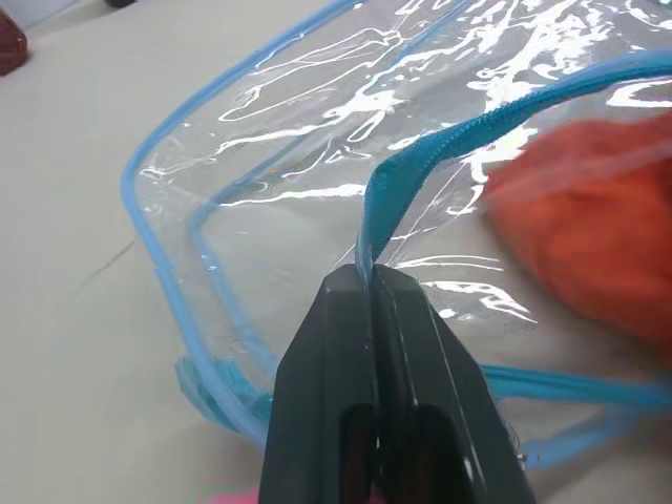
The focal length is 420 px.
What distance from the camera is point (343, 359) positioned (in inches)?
2.46

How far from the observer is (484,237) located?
0.140m

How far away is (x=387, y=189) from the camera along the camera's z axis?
0.091 metres

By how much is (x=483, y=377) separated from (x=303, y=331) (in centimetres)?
3.0

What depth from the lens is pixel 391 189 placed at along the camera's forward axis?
9.1cm

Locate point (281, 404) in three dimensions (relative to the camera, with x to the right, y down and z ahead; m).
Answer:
(-0.008, 0.022, 0.060)

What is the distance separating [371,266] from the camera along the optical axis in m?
0.086

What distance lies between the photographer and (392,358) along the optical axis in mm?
65

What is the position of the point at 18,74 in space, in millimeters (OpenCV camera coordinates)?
(-377, -214, 485)

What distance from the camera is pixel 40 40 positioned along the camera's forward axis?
453 millimetres

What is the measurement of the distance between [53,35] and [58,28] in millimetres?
10

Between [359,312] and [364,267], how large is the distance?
0.053ft

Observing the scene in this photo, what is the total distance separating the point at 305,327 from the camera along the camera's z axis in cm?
7.1

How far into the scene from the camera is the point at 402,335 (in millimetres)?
67

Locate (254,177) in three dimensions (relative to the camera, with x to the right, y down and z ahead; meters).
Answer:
(-0.039, -0.036, 0.198)
